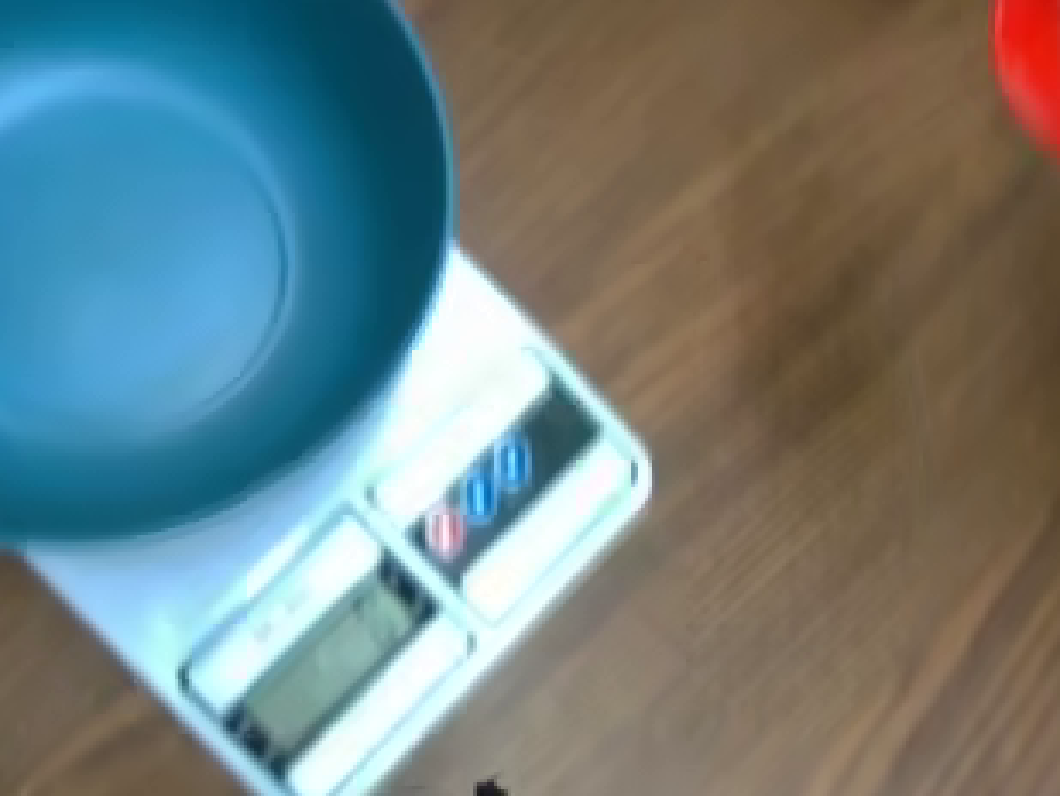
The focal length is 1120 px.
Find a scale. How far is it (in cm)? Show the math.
Position in the image: (310, 615)
Opposite edges: (167, 705), (541, 331)
Apparent span = sqrt((541 - 167)^2 + (705 - 331)^2) = 529 px
Physical span ≈ 15.3 cm
Distance = focal length * physical span / apparent span = 1120 * 15.3 / 529 = 32.4 cm
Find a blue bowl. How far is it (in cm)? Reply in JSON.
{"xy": [60, 142], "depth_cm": 30.5}
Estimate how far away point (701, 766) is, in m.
0.35
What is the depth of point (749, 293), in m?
0.38
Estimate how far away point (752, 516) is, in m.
0.36
